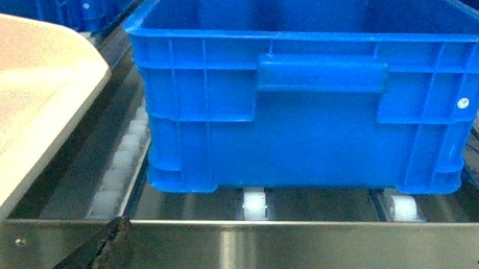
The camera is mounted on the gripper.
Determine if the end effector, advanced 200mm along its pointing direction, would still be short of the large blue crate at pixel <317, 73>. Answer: Yes
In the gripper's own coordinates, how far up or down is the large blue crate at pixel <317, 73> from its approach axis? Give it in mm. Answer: down: 56
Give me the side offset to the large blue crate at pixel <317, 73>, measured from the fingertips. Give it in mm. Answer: right: 40
